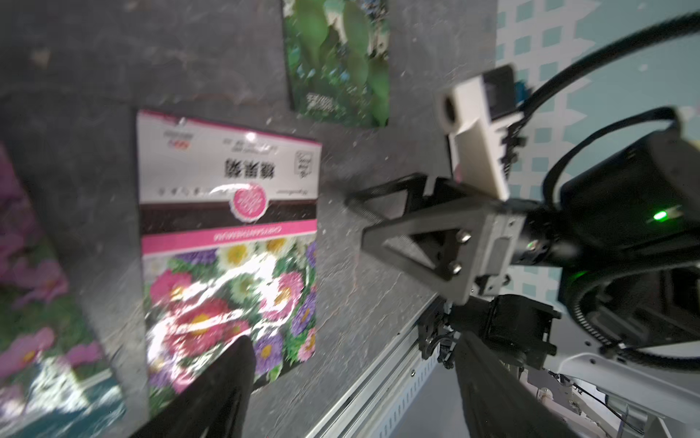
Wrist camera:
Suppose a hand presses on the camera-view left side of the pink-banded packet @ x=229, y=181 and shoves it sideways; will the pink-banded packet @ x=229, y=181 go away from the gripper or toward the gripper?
toward the gripper
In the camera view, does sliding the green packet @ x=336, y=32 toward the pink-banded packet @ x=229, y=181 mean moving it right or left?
left
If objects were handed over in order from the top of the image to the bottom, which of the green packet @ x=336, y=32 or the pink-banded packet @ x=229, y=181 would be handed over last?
the pink-banded packet
